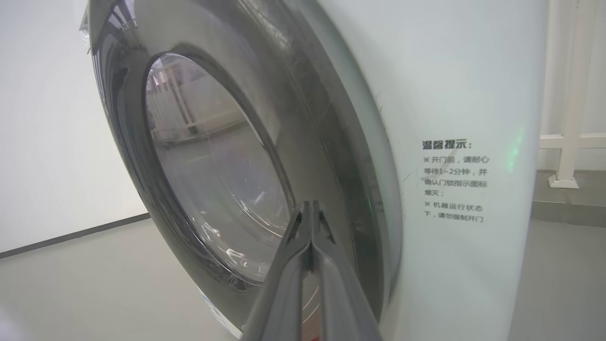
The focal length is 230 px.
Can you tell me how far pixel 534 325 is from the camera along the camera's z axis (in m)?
0.47

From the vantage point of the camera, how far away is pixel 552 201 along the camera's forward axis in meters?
0.71

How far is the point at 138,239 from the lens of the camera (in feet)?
4.59

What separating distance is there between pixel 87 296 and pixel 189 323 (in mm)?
595

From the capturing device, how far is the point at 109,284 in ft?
3.32

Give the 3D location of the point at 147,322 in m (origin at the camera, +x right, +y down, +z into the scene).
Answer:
(-0.516, 0.449, 0.765)

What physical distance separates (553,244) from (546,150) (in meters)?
0.38

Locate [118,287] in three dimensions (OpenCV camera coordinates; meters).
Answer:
(-0.798, 0.432, 0.992)

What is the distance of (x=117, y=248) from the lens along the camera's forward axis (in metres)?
1.34

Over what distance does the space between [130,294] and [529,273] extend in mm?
1361

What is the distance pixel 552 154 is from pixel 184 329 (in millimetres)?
1375

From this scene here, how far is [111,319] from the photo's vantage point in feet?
2.67

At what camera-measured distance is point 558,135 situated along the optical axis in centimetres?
74.3

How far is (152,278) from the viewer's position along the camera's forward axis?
3.290 ft

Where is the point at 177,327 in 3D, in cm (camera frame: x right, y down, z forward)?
(-38.7, 43.4, 71.5)

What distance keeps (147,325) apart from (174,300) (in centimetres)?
10.5

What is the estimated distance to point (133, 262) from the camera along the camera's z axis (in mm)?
1162
